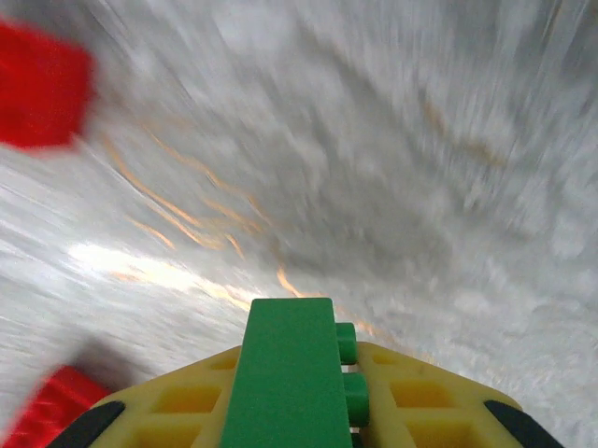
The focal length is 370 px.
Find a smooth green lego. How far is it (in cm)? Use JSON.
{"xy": [281, 358], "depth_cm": 6.8}
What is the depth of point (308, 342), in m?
0.072
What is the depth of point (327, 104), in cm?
11.6
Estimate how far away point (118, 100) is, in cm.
11.8
